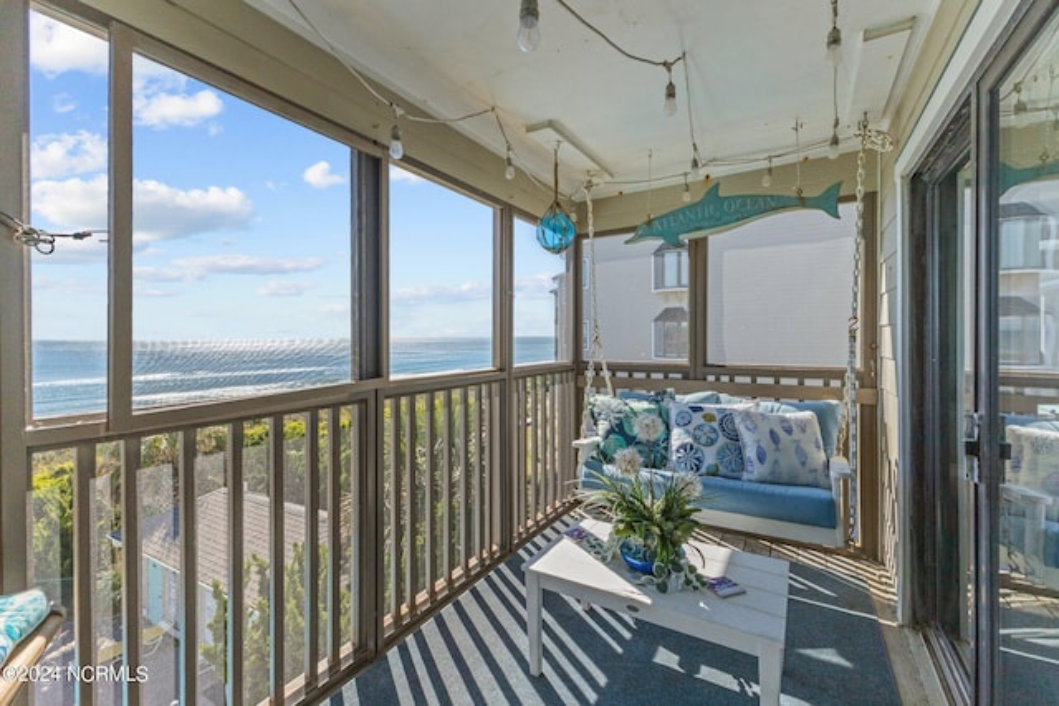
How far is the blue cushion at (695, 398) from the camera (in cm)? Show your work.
Opposite edges: (675, 397), (720, 397)
Physical size ≈ 30.0 cm
Size in the image = 720 − 675 = 45 px
Focal length ≈ 470 px
Depth = focal length × physical size ÷ size in the image = 470 × 30.0 ÷ 45 = 313.3 cm
